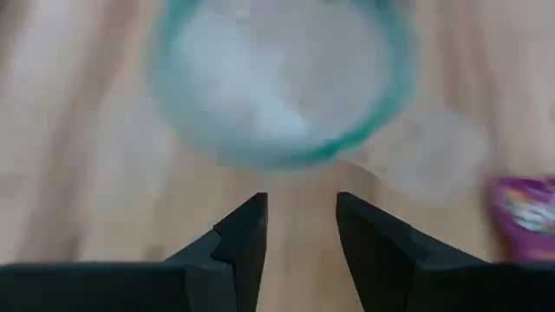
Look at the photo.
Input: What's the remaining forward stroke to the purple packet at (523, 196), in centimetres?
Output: 6.8 cm
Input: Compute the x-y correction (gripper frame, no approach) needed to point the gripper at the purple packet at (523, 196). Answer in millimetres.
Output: 150 mm to the right, then 30 mm down
